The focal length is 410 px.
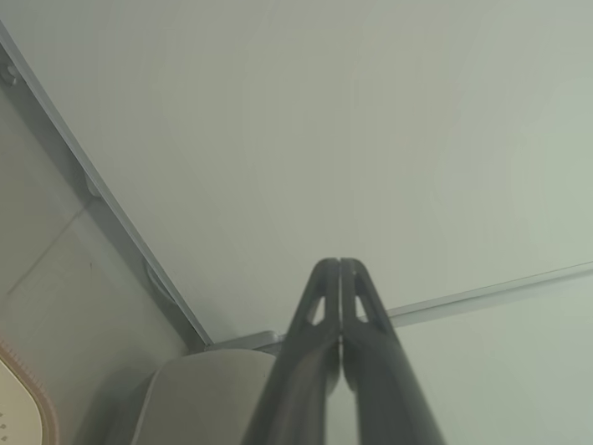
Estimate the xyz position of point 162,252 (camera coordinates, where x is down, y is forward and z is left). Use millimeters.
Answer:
(63, 899, 277)

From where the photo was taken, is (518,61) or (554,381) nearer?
(518,61)

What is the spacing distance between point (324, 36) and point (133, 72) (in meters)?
0.309

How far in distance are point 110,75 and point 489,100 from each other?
0.626m

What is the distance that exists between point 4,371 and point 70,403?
11.18 inches

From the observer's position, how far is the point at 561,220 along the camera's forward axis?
80.4cm

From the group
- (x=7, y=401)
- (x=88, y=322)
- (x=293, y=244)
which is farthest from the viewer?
(x=293, y=244)

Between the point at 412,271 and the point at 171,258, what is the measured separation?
0.524 metres

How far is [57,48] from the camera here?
66.2cm

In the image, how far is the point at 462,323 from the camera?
98.5 centimetres

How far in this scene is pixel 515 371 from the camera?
3.540 feet

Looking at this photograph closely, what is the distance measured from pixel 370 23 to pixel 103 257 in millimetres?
656

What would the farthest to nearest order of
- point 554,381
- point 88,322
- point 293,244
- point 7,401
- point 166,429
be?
point 554,381, point 293,244, point 88,322, point 166,429, point 7,401

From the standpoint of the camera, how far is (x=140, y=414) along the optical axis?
25.67 inches

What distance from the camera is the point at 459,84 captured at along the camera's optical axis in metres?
0.656

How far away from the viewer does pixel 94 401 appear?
732mm

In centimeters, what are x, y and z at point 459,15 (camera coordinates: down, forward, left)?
(-31.6, 59.5, -24.7)

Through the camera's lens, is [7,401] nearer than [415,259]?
Yes

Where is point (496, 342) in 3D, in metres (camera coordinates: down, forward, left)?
(0.312, 1.017, -0.514)

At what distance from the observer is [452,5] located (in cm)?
58.7

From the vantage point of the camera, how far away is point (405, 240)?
857mm

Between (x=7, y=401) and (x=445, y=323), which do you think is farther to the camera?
(x=445, y=323)

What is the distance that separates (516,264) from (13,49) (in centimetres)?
102.0
